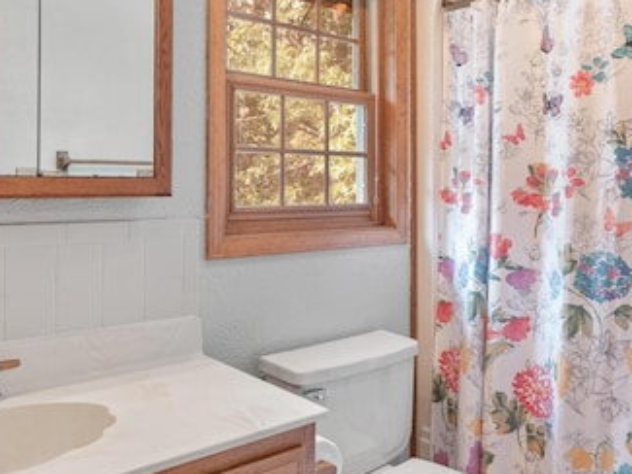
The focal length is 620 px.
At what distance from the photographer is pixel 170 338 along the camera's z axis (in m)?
1.67

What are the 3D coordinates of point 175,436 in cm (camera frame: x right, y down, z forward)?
(-26, 38, 119)

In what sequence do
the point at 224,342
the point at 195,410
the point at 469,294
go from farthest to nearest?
the point at 469,294
the point at 224,342
the point at 195,410

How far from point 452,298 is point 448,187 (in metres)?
0.40

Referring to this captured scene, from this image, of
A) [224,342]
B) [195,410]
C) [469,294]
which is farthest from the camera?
[469,294]

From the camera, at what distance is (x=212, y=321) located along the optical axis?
70.6 inches

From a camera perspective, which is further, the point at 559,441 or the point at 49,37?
the point at 559,441

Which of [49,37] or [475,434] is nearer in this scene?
[49,37]

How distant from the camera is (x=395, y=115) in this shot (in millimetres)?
2231

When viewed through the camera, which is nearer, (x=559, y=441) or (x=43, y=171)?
(x=43, y=171)

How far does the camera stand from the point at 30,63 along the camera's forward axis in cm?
140

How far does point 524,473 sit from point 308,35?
5.26ft

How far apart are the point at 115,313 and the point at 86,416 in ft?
1.02

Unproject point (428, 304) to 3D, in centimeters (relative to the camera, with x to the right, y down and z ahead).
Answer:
(42, 24, 230)

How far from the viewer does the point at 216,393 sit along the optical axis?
1.43 metres

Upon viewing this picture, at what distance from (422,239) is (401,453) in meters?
0.75

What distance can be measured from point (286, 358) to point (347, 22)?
4.04 ft

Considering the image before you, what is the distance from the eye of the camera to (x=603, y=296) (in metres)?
1.78

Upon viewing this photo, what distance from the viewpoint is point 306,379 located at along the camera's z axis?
1.74m

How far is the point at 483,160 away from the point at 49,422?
58.9 inches

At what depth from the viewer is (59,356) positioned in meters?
1.49

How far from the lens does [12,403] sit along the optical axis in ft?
4.50

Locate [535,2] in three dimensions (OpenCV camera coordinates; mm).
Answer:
(696, -743, 1916)
